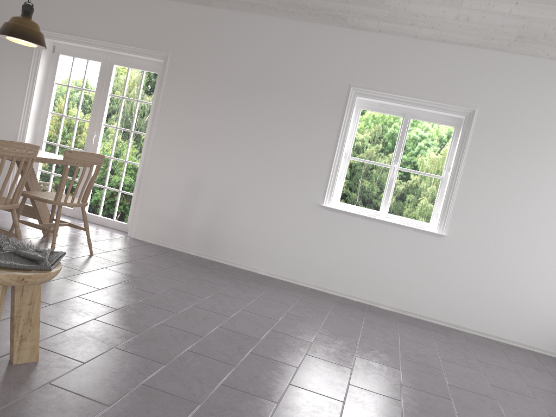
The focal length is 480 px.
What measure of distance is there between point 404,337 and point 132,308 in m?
2.17

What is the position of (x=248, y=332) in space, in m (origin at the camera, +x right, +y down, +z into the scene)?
(-0.20, 0.83, 3.23)

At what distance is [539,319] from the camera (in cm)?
446

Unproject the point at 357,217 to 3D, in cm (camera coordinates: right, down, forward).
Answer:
(79, 9, 483)

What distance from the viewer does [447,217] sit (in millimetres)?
4619

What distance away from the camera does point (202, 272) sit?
180 inches

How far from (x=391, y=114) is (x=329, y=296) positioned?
6.39 ft

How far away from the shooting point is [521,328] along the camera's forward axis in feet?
14.8

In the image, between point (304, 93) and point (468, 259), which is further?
point (304, 93)

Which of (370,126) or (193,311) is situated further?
(370,126)

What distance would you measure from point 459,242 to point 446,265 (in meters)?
0.25

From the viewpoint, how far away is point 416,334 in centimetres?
413

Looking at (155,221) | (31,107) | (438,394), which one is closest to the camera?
(438,394)

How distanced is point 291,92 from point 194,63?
1.13 meters

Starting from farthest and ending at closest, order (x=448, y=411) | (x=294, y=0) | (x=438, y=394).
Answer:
(x=294, y=0) > (x=438, y=394) > (x=448, y=411)

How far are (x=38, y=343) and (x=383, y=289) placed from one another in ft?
11.0

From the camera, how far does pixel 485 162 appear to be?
14.9ft

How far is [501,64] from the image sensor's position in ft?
14.7

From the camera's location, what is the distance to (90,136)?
5739 millimetres

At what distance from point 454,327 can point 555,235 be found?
49.1 inches

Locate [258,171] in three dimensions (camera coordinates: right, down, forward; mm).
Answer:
(-203, -391, 5059)

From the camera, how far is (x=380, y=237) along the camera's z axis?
4.78 metres
